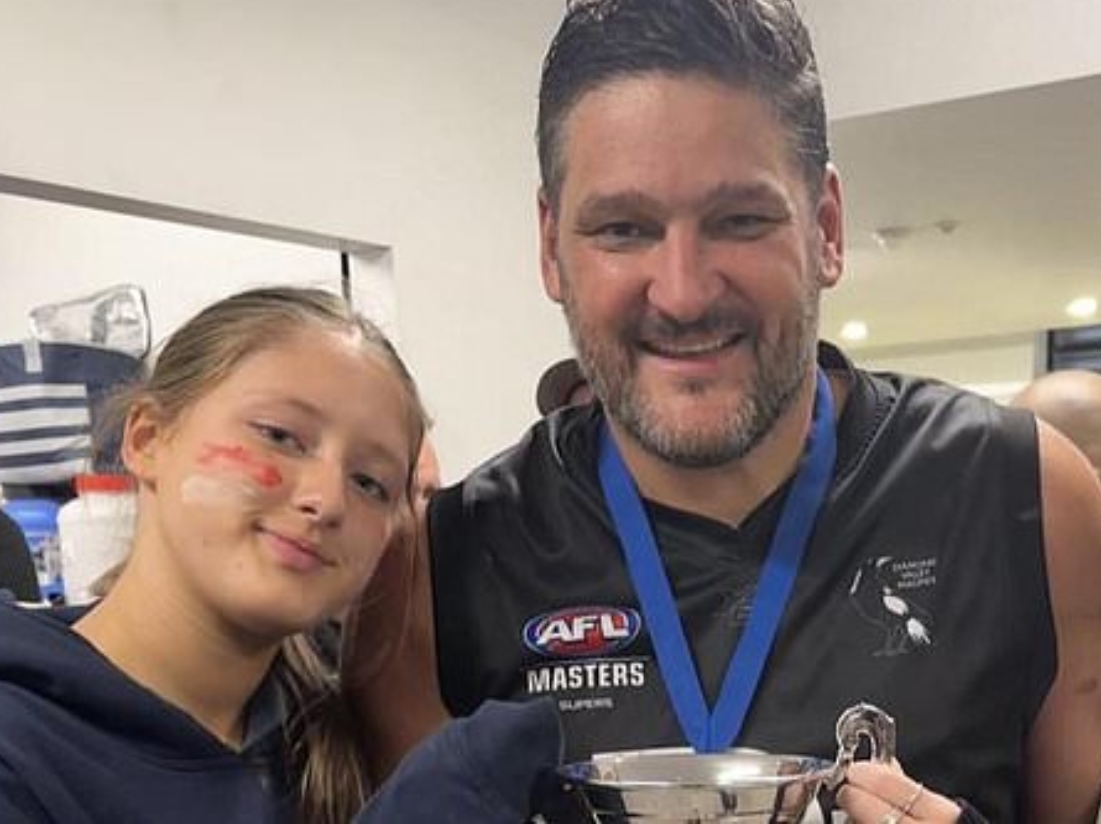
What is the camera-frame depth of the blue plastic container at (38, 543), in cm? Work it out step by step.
Edges: (42, 498), (44, 600)
Actual size across the view ≈ 22.6 cm
Size in pixels = sqrt((44 - 42)^2 + (600 - 498)^2) = 102 px
Focal length ≈ 1360 px
Depth = focal length * actual size / size in pixels = 1360 * 22.6 / 102 = 301.3 cm
